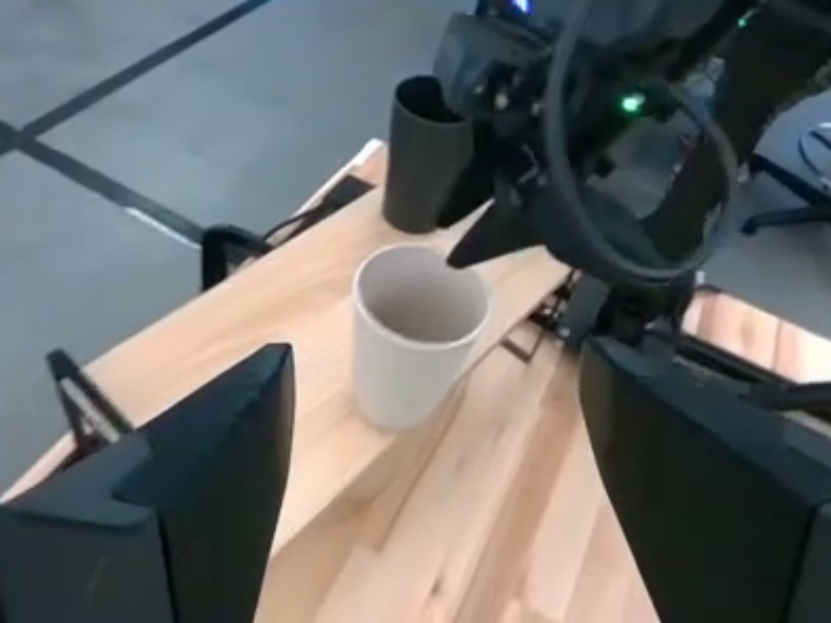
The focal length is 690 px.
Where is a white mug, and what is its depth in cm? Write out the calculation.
Pixel: (418, 297)
Edges: (420, 246), (420, 422)
Span in pixels = 422 - 246 = 176 px
Real span ~ 12.4 cm
Distance from the camera = focal length * real span / span in pixels = 690 * 12.4 / 176 = 48.6 cm
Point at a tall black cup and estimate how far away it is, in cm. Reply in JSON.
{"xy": [429, 130], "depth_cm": 55.5}
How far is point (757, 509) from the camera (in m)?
0.064
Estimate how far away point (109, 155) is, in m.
2.177
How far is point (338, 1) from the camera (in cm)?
313.0
